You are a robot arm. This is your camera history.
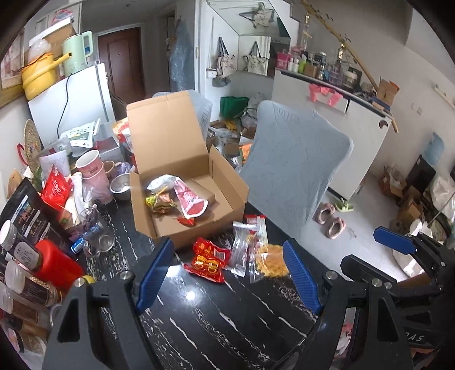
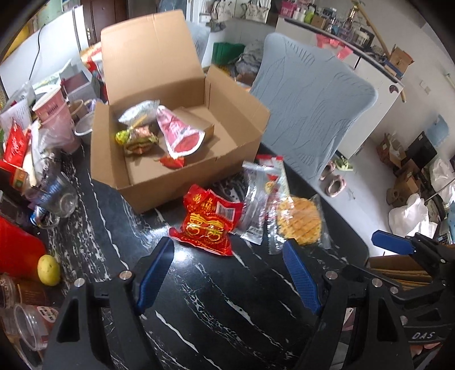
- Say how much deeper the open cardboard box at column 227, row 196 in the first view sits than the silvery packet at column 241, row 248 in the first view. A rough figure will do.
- Looks like 13 centimetres.
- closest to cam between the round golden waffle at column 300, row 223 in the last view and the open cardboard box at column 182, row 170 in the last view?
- The closer one is the open cardboard box.
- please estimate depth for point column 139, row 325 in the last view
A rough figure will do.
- It's about 5 centimetres away.
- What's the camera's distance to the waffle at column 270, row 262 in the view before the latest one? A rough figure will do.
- I'd estimate 37 centimetres.
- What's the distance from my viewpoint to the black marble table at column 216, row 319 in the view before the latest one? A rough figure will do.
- Looks like 30 centimetres.
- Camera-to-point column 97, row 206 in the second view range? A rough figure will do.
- It's 26 centimetres away.
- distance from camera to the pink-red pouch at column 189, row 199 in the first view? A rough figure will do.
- The pink-red pouch at column 189, row 199 in the first view sits about 47 centimetres away.
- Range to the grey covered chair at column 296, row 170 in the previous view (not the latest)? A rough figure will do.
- Roughly 69 centimetres.
